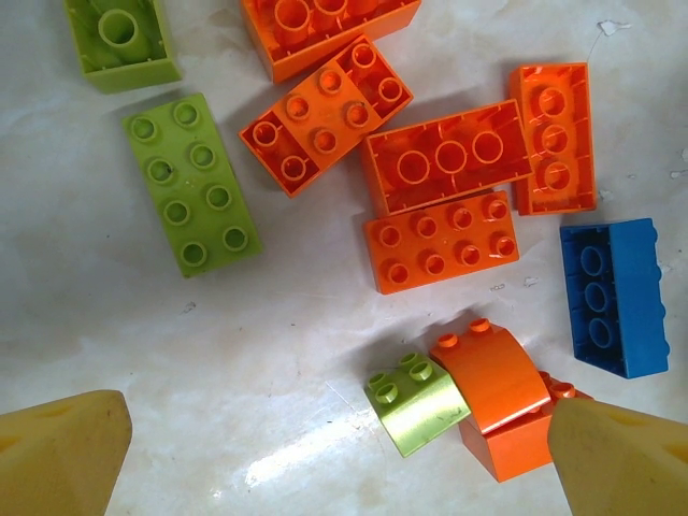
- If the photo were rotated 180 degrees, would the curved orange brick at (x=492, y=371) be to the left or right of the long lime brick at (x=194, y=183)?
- Left
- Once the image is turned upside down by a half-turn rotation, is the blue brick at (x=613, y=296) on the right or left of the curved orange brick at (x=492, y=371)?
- Left
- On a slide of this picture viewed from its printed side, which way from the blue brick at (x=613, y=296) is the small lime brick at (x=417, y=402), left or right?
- Left
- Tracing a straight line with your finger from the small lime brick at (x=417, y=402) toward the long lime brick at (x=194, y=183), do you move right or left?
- Left
